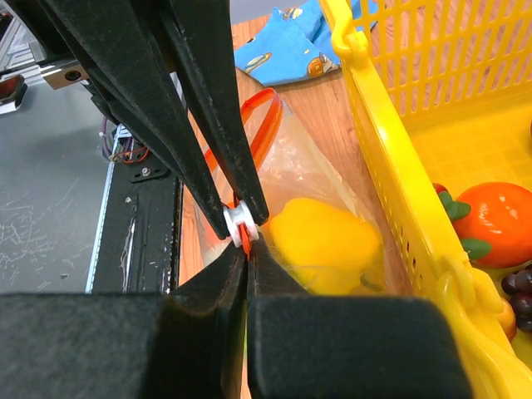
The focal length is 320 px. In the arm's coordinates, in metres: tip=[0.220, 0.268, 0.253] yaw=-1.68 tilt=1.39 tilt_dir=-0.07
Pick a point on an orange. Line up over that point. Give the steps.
Orange: at (499, 218)
Going straight down, the gripper lands at: (249, 239)
Error right in the image ~ 0.190 m
Error up in the image ~ 0.072 m
Image right, in the arm's axes = (cos(yaw), sin(yaw)) = (cos(-1.68), sin(-1.68)) = (-0.109, -0.994)
Image up, in the arm's axes = (-sin(yaw), cos(yaw)) = (0.994, -0.109)
Move = error right * image right + error up * image up = 0.190 * (-0.109, -0.994) + 0.072 * (0.994, -0.109) = (0.051, -0.197) m
Target = tip + move = (0.220, 0.268) + (0.051, -0.197) = (0.271, 0.071) m
Length of the move = sqrt(0.051**2 + (-0.197)**2) = 0.203 m
Lined up before the move (within 0.02 m)? 0.203 >= 0.02, so no
